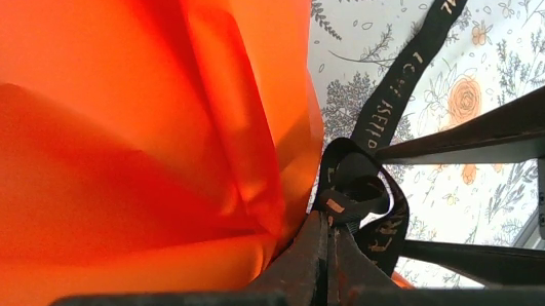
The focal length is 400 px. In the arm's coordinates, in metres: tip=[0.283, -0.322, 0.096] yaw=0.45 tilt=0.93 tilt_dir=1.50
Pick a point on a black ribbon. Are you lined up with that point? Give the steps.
Black ribbon: at (352, 192)
Going straight down, the gripper lands at: (299, 212)
Offset right in the image ≈ 0.020 m
Offset up in the image ≈ 0.008 m
Image right, in the arm's axes = (cos(yaw), sin(yaw)) = (cos(0.45), sin(0.45)) = (0.900, 0.435)
Image up, in the arm's axes = (-sin(yaw), cos(yaw)) = (-0.435, 0.900)
Move = offset right · image right + offset up · image up = 0.020 · (0.900, 0.435) + 0.008 · (-0.435, 0.900) = (0.015, 0.016) m
New position = tip + move = (0.283, -0.322) + (0.015, 0.016) = (0.298, -0.306) m
Length of the move = √(0.015² + 0.016²) = 0.022 m
Lined up (within 0.02 m)? 0.022 ≥ 0.02, so no
